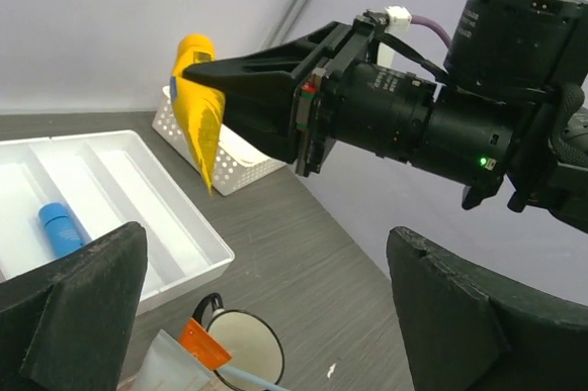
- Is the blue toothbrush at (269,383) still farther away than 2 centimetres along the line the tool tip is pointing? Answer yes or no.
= yes
